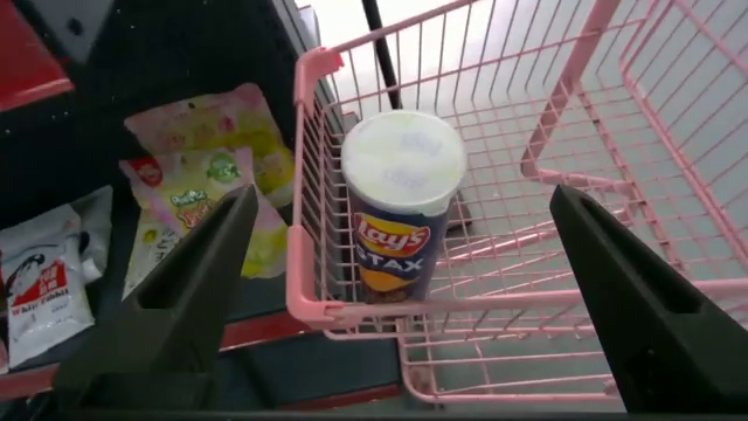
Prompt: For a two-finger grasp, how wide is the translucent white lid seen at (403,158)?
1: 4.0cm 2: 6.7cm
Response: 2: 6.7cm

Prompt: the depth at the translucent white lid seen at (403,158)?
1: 20.4cm 2: 31.0cm
Response: 1: 20.4cm

